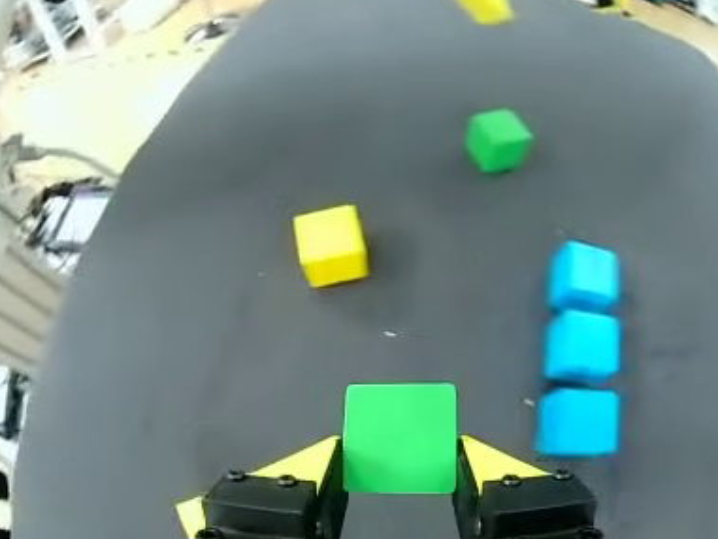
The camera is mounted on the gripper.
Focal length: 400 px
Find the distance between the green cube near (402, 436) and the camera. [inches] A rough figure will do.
4 in.

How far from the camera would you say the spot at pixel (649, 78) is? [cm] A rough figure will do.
32 cm.

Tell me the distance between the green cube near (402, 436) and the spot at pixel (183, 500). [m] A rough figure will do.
0.15 m.

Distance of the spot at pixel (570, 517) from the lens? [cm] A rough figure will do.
5 cm.

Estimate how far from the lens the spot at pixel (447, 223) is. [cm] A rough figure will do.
24 cm.

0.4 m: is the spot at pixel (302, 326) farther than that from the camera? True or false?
False.

